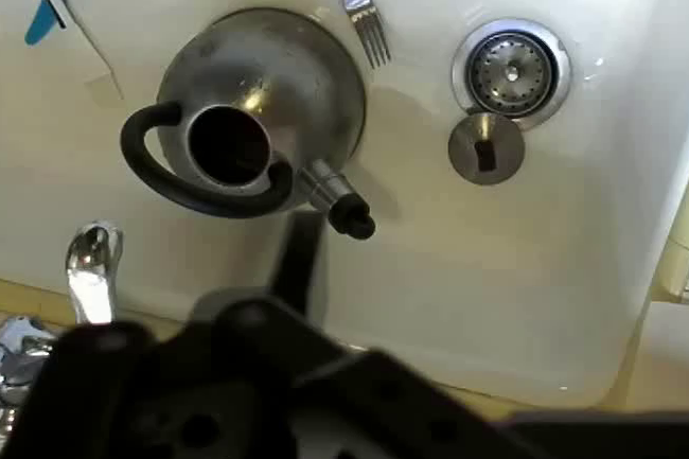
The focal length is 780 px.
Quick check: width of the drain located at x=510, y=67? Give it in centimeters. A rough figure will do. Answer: Approximately 11 cm.
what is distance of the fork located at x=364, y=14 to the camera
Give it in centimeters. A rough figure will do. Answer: Approximately 73 cm.
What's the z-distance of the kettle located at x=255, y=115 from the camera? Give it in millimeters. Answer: Approximately 663 mm.
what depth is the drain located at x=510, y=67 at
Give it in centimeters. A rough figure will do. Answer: Approximately 74 cm.
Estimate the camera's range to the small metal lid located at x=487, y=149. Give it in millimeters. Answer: Approximately 739 mm.
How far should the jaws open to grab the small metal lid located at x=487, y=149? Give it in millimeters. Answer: Approximately 73 mm.
